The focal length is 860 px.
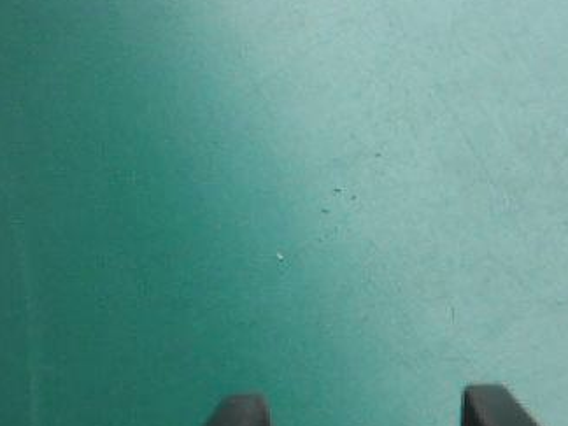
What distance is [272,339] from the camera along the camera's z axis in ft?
1.405

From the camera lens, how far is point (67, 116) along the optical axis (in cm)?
53.5

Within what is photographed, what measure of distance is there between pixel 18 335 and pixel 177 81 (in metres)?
0.172

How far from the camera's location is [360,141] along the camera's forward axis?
0.474m

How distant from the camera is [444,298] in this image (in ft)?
1.367

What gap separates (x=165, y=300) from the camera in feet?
1.493

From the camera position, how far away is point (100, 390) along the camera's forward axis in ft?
1.440

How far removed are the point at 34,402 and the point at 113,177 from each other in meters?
0.131

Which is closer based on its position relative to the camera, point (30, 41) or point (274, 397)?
point (274, 397)

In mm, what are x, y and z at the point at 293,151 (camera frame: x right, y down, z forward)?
(5, -34, 481)

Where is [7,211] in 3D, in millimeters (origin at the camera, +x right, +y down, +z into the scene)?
(-156, -1, 510)

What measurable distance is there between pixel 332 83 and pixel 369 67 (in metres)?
0.023

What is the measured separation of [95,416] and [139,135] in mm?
166

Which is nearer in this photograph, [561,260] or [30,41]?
[561,260]

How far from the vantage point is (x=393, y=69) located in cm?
49.2

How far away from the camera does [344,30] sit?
1.689 feet

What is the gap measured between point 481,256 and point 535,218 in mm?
34

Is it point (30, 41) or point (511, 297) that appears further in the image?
point (30, 41)

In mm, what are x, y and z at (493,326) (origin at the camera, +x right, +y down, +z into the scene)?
(99, 54, 403)

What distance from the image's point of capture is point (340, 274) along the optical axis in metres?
0.437

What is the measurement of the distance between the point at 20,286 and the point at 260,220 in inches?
5.31
